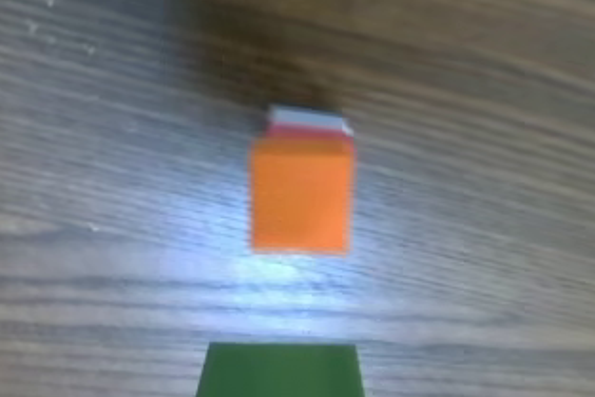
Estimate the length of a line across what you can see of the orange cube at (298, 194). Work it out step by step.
Physical size ≈ 2.5 cm
Opposite edges: (252, 193), (351, 196)
Apparent size = sqrt((351 - 252)^2 + (196 - 193)^2) = 99 px
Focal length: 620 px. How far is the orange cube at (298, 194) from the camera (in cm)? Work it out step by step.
Distance = focal length * physical size / apparent size = 620 * 2.5 / 99 = 15.7 cm
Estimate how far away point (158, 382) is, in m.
0.265
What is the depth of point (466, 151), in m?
0.227
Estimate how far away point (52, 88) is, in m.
0.221
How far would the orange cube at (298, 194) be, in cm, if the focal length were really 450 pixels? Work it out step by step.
Distance = focal length * physical size / apparent size = 450 * 2.5 / 99 = 11.4 cm
